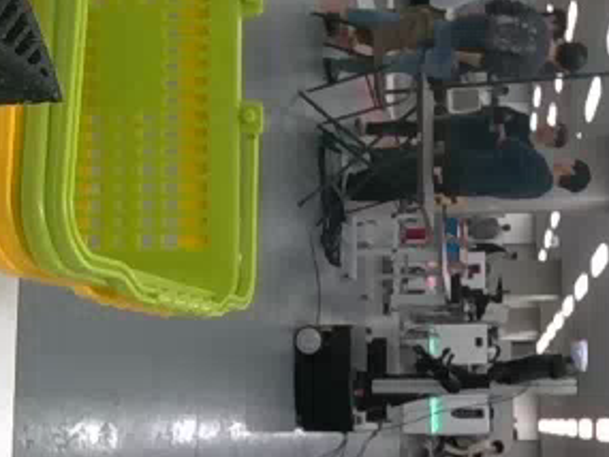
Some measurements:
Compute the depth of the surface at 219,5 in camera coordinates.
23.8 inches
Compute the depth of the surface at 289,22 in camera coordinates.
193.0 inches
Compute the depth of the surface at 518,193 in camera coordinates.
229.4 inches
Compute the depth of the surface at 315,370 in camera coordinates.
178.4 inches
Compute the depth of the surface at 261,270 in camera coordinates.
159.5 inches
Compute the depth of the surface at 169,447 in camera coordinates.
110.7 inches
